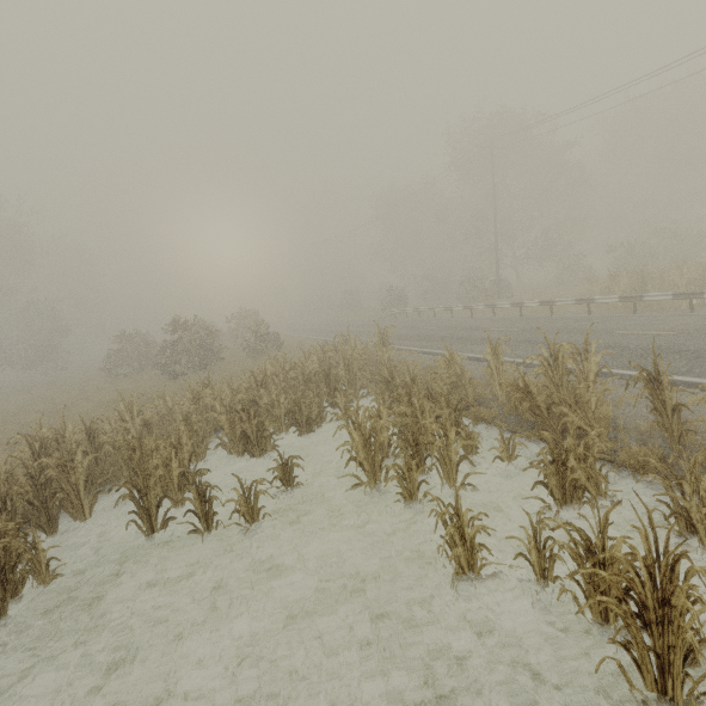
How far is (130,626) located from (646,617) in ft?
20.9

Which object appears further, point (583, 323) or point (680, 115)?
point (680, 115)

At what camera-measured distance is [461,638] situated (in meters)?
4.54

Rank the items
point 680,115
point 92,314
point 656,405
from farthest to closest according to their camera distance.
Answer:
point 92,314 > point 680,115 > point 656,405

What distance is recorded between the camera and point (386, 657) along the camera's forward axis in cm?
452

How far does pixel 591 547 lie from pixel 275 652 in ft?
13.0

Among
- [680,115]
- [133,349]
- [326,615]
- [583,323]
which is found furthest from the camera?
[680,115]

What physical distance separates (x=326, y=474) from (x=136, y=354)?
26076mm

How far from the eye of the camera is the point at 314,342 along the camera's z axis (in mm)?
28931

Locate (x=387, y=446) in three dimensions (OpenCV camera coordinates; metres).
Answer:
(0.75, 1.99, 8.25)

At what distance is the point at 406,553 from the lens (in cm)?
610

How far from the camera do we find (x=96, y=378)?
32.0 m

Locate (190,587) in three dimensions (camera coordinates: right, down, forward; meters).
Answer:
(-2.57, 3.70, 6.25)

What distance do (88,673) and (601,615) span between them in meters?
6.10

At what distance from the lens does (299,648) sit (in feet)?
16.0

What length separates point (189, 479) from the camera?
8.78 meters

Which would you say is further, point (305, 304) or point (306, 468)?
point (305, 304)

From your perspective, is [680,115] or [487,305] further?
[680,115]

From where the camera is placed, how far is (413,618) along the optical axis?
4.95 m

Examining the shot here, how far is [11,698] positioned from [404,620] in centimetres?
485
